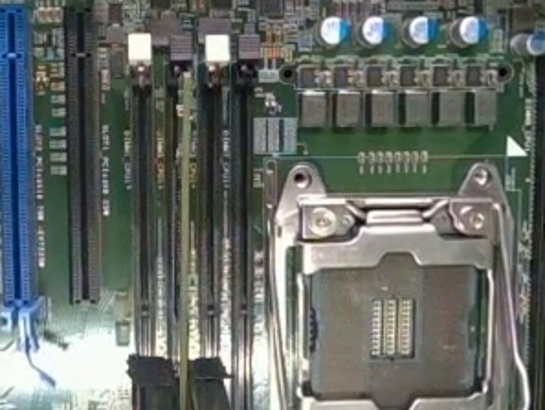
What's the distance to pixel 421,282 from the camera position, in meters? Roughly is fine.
I'd say 0.24 m.

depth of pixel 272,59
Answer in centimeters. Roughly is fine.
Approximately 22 cm.

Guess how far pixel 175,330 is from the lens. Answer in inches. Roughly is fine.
9 in from the camera.

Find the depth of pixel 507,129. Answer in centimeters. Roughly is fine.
Looks like 24 cm.

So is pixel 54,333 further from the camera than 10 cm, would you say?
Yes

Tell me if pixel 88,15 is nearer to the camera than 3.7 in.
No

